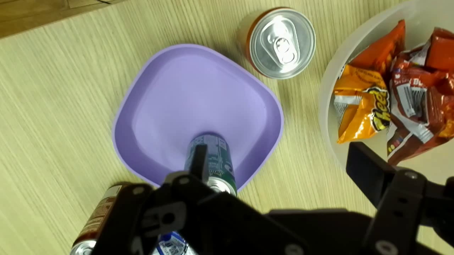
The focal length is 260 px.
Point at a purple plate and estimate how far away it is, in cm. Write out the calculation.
Pixel: (194, 95)
Edges: (132, 84), (260, 167)
Span in the image = √((260 − 132)² + (167 − 84)²) = 153 px
True span ≈ 18.5 cm
Depth = focal length × true span ÷ span in the image = 260 × 18.5 ÷ 153 = 31.4 cm
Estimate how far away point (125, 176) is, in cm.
36.1
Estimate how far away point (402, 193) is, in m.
0.092
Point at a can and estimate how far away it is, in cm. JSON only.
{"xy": [276, 31], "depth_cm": 20.5}
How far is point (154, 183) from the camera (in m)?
0.333
